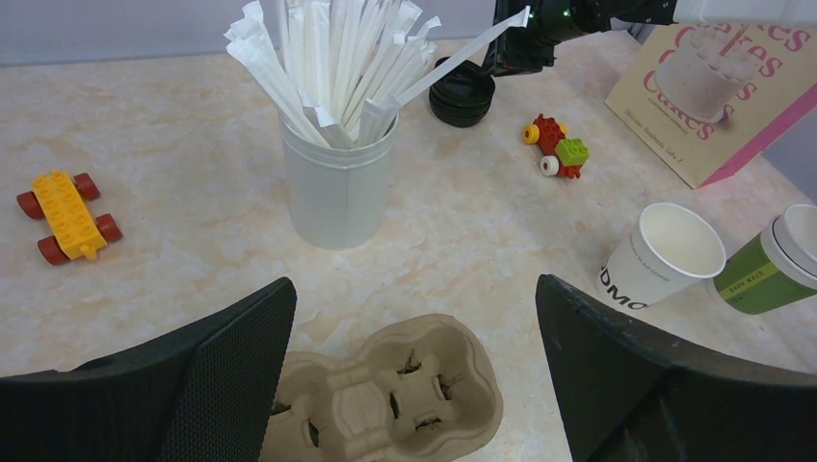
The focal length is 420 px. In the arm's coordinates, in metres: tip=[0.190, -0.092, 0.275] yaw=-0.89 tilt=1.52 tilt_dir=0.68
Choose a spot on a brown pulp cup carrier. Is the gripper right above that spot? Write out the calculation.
Brown pulp cup carrier: at (405, 385)
Where the gripper would land: (374, 412)
Error right in the picture ≈ 0.027 m
Error up in the picture ≈ 0.032 m
Picture right, in the arm's axes = (cos(yaw), sin(yaw)) = (cos(-0.89), sin(-0.89)) = (0.629, -0.777)
Picture up, in the arm's axes = (-sin(yaw), cos(yaw)) = (0.777, 0.629)
Move = error right * picture right + error up * picture up = 0.027 * (0.629, -0.777) + 0.032 * (0.777, 0.629) = (0.042, -0.001) m
New position = tip + move = (0.190, -0.092) + (0.042, -0.001) = (0.232, -0.093) m
Length of the move = sqrt(0.042^2 + (-0.001)^2) = 0.042 m
Lined up (within 0.02 m)? 0.042 >= 0.02, so no
